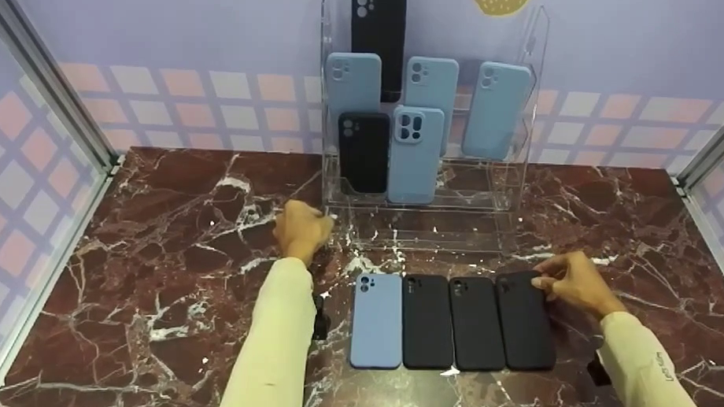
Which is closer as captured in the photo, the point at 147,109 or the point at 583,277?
the point at 583,277

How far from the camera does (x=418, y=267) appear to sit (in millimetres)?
687

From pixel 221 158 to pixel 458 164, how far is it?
471mm

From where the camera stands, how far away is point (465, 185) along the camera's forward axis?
0.80m

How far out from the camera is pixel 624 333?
0.47 metres

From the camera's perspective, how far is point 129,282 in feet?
2.21

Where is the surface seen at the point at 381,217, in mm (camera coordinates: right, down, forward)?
(36, 25, 753)

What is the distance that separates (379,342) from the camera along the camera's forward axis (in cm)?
59.9

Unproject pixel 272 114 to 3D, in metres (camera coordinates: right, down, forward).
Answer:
(-0.162, -0.163, 0.786)

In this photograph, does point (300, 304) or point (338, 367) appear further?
point (338, 367)

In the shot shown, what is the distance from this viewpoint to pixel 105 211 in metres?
0.76

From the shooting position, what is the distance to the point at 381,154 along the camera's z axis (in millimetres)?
631

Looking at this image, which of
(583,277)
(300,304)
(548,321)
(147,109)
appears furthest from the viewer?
(147,109)

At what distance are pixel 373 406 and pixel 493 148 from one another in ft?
1.36

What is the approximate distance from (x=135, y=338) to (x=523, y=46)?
0.72 m

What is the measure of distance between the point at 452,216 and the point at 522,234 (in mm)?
131

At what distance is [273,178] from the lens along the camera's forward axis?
2.675ft

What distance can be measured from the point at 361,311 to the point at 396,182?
0.21m

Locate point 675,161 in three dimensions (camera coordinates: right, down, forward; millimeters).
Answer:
(667, -91, 815)

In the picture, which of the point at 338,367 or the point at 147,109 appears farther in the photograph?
the point at 147,109

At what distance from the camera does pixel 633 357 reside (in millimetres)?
444

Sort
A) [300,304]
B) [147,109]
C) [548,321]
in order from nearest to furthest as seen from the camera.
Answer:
[300,304] → [548,321] → [147,109]

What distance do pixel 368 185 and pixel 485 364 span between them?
0.32 meters
